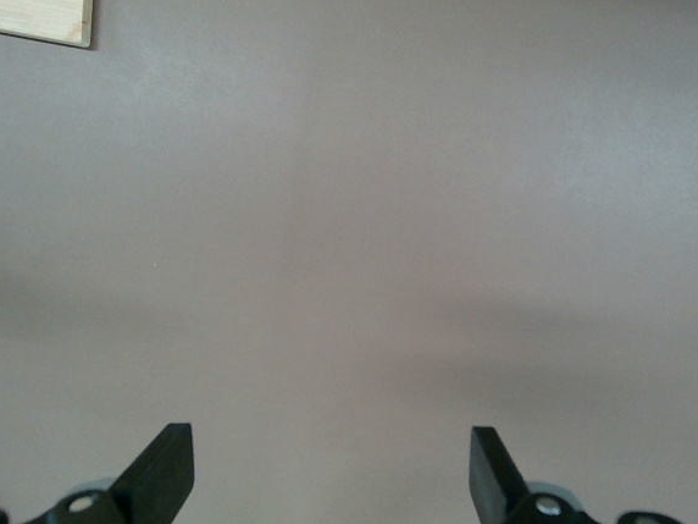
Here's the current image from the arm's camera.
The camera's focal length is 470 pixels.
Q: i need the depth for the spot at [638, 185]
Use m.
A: 0.525 m
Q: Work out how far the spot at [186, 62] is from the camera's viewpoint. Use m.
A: 0.505 m
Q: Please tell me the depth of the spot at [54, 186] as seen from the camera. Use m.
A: 0.532 m
